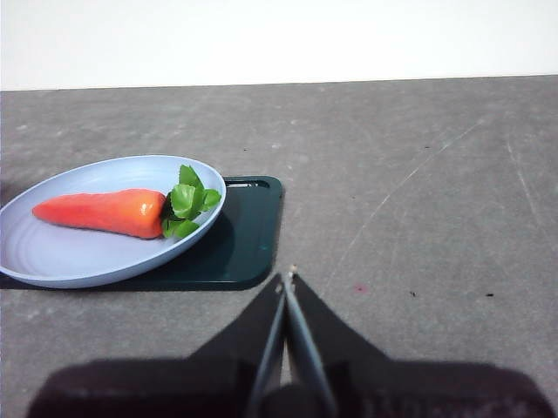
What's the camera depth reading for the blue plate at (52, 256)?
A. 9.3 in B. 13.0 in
B
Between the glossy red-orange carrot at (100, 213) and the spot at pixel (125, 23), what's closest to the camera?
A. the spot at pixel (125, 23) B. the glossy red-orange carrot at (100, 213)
B
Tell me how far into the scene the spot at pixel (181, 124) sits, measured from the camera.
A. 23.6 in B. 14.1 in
A
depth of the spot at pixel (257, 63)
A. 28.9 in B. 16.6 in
A
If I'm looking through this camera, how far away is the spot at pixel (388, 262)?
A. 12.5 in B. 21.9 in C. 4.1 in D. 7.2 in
A
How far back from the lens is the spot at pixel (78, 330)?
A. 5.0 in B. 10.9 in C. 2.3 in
B
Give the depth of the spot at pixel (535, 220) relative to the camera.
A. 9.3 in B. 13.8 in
B
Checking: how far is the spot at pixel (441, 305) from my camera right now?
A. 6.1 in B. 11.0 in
B
